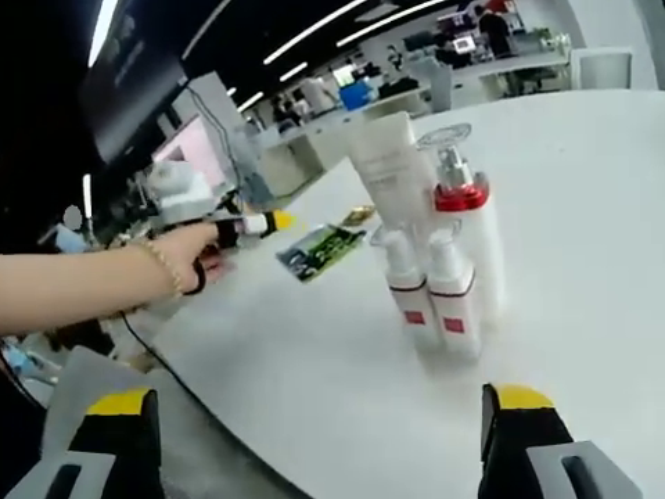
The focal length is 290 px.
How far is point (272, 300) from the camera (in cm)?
45.5
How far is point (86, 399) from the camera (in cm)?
20.8
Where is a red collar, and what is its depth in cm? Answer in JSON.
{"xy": [462, 194], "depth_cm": 17.1}
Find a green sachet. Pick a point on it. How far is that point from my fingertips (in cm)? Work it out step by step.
Where the fingertips would meet: at (344, 382), depth ≈ 12.8 cm
Green sachet: at (322, 251), depth ≈ 49.7 cm
Ahead = object depth - fingertip depth = 49.7 - 12.8 = 36.9 cm
Right of the fingertips ≈ -0.7 cm
Down from the fingertips ≈ -7.4 cm
Total distance = √(ahead² + right² + down²) = √(36.9² + (-0.7)² + (-7.4)²) = 37.6 cm
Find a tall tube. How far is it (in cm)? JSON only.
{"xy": [387, 171], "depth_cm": 20.5}
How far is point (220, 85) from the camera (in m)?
3.977
